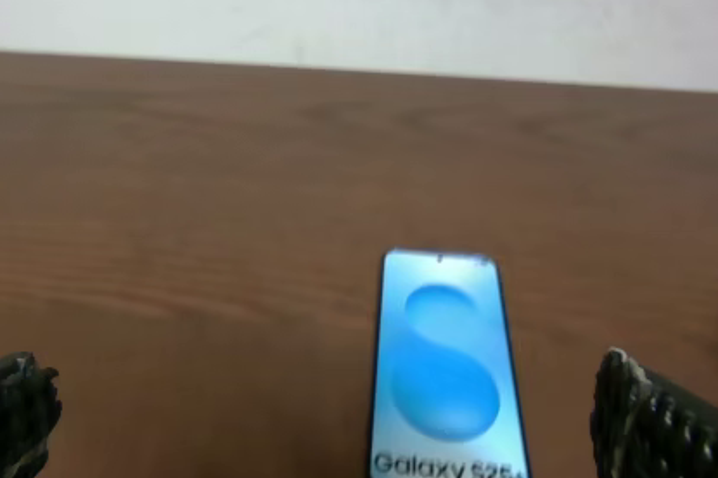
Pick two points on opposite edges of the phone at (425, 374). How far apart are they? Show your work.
Actual size ≈ 7.4 cm
Endpoints: (374, 373), (514, 378)
Apparent size = √((514 − 374)² + (378 − 373)²) = 140 px
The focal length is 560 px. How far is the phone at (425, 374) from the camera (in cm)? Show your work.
Depth = focal length × actual size ÷ apparent size = 560 × 7.4 ÷ 140 = 29.6 cm
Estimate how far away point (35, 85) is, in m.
0.553
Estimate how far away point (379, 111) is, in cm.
53.6
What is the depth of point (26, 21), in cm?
59.3
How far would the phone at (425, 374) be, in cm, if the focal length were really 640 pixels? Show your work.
Depth = focal length × actual size ÷ apparent size = 640 × 7.4 ÷ 140 = 33.8 cm
